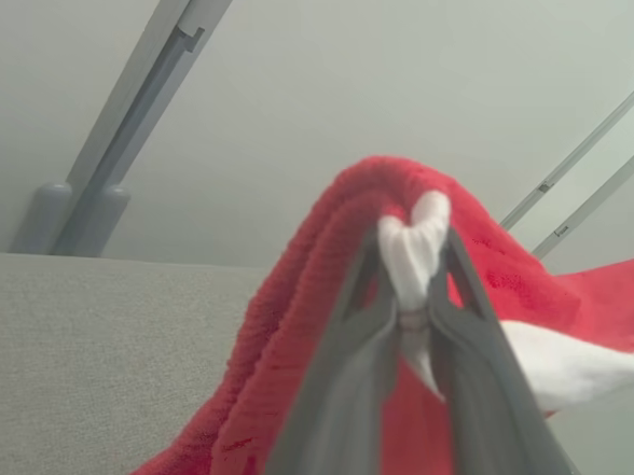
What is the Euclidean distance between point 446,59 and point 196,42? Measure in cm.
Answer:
37.6 cm.
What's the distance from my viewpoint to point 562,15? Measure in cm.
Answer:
80.0 cm.
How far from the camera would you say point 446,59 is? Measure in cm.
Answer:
79.3 cm.
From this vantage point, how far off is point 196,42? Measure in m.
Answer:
0.642 m.
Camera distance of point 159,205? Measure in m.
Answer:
0.835 m.
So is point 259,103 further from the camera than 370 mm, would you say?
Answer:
Yes.
